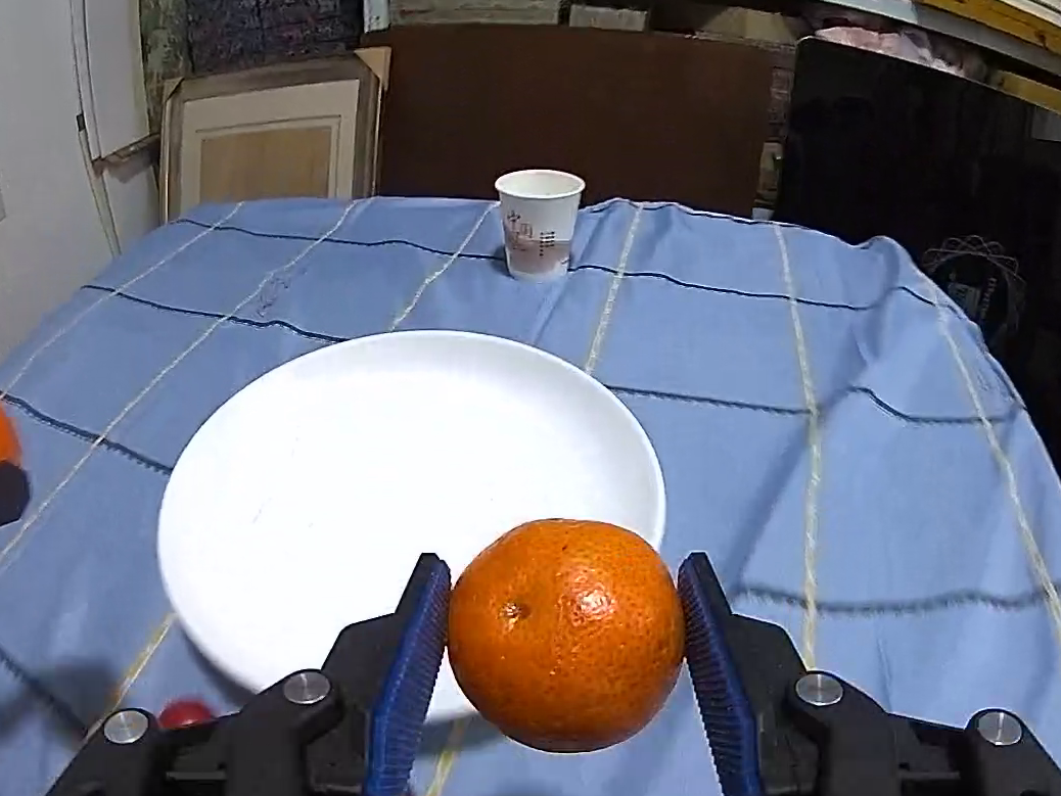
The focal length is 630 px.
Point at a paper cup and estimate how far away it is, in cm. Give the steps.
Position in the image: (537, 200)
Edge pixels: (502, 224), (573, 224)
Size in the image = 573 − 502 = 71 px
Actual size ≈ 5.9 cm
Depth = focal length × actual size / size in the image = 630 × 5.9 / 71 = 52.4 cm
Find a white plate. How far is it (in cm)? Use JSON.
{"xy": [371, 454], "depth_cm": 35.5}
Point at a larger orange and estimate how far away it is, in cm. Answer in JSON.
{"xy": [564, 615], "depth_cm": 9.7}
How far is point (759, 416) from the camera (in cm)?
40.9
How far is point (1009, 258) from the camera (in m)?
1.12
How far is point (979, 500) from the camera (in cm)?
33.7
